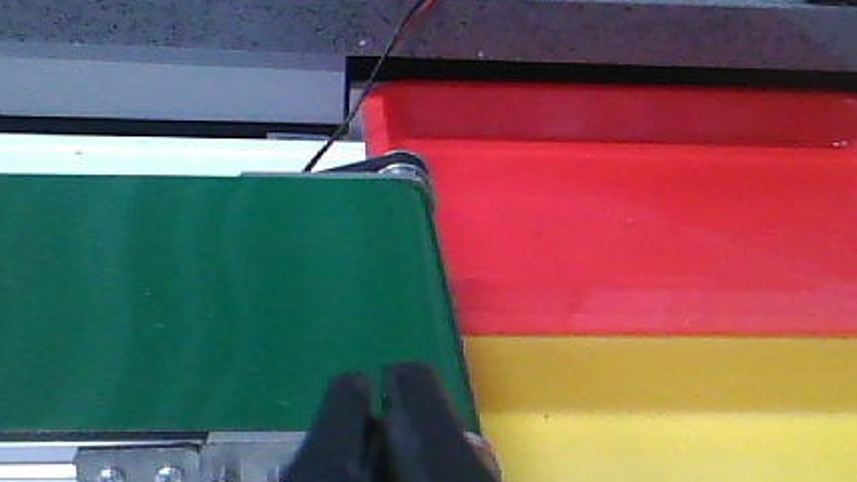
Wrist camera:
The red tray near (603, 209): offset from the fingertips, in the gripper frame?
right by 12.4 centimetres, down by 13.1 centimetres, forward by 39.1 centimetres
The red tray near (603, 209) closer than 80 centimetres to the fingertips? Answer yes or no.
yes
